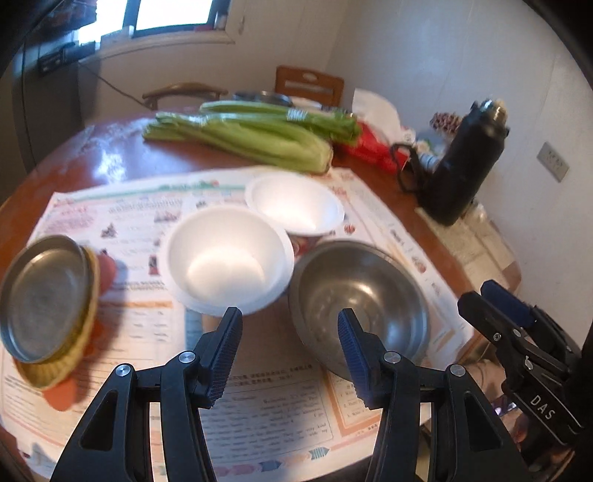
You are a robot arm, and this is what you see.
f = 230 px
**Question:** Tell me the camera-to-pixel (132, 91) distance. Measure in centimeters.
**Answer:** about 78.6 cm

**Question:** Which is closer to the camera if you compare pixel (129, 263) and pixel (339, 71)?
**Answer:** pixel (129, 263)

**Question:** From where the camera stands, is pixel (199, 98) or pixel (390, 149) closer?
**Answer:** pixel (390, 149)

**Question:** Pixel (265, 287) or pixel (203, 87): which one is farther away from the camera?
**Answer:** pixel (203, 87)

